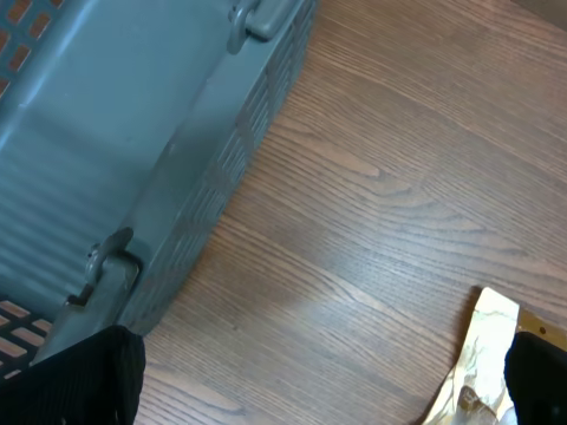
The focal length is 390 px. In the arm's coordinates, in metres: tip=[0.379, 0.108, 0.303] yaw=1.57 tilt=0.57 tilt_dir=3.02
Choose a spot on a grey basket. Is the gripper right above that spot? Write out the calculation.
Grey basket: at (97, 154)
Spot straight below the gripper: (296, 276)
Error right in the picture ≈ -0.204 m
Error up in the picture ≈ 0.122 m
Picture right, in the arm's axes = (cos(yaw), sin(yaw)) = (cos(1.57), sin(1.57)) = (0.001, 1.000)
Picture up, in the arm's axes = (-sin(yaw), cos(yaw)) = (-1.000, 0.001)
Move = error right · picture right + error up · picture up = -0.204 · (0.001, 1.000) + 0.122 · (-1.000, 0.001) = (-0.122, -0.204) m
Goal = tip + move = (0.379, 0.108) + (-0.122, -0.204) = (0.257, -0.096) m
Distance to move = √((-0.122)² + (-0.204)²) = 0.238 m
Lined up (within 0.02 m)? 0.238 ≥ 0.02, so no
